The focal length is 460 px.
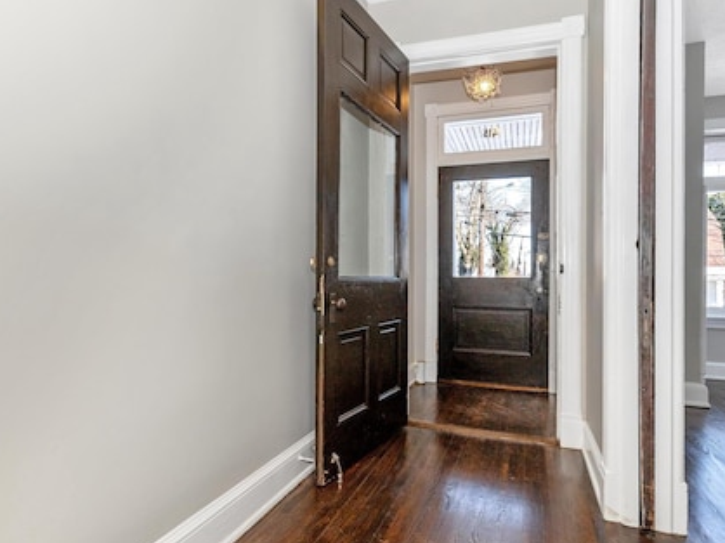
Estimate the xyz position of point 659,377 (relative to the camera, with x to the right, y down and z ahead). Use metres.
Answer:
(1.09, 0.39, 1.64)

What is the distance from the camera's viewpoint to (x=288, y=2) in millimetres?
1999

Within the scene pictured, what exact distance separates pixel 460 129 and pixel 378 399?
2704mm

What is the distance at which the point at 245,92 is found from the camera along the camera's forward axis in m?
1.74

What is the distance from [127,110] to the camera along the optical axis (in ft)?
4.17

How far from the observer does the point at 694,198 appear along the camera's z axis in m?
3.54

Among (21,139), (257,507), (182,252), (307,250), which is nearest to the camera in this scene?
(21,139)

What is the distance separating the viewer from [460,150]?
414 centimetres

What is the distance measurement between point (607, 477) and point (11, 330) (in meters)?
1.95

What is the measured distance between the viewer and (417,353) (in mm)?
4134

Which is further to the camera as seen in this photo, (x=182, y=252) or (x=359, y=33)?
(x=359, y=33)

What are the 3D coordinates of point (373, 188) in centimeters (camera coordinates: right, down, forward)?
(7, -47, 265)

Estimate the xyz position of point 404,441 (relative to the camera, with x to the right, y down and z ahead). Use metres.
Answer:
(0.25, 0.97, 2.61)

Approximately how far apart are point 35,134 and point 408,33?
2.37 meters

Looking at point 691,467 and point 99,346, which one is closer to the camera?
point 99,346

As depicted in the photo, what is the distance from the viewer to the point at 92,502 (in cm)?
117

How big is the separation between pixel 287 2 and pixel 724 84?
4056 millimetres

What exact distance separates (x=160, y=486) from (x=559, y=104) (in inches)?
101

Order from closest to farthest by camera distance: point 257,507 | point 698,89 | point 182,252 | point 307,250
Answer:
1. point 182,252
2. point 257,507
3. point 307,250
4. point 698,89

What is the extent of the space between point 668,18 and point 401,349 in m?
1.97

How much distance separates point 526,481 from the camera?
208cm

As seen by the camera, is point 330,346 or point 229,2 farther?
point 330,346

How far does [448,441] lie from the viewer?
103 inches
